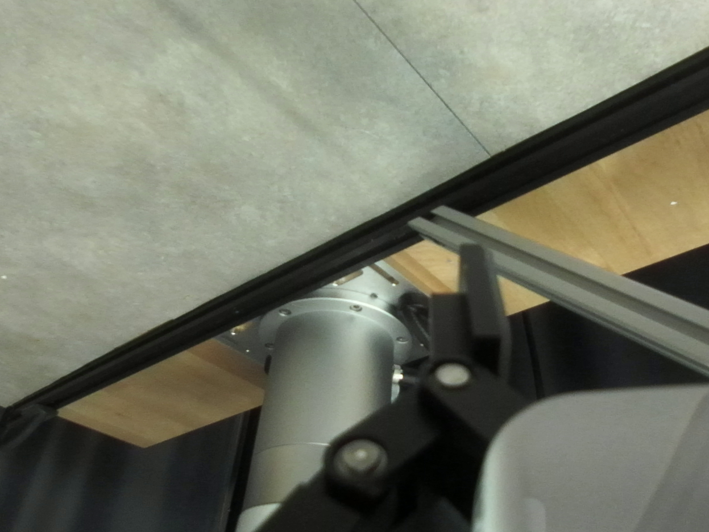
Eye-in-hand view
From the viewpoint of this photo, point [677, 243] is 39.1 centimetres away.
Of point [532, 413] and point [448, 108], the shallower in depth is point [532, 413].
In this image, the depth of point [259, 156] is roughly 36.3 centimetres.
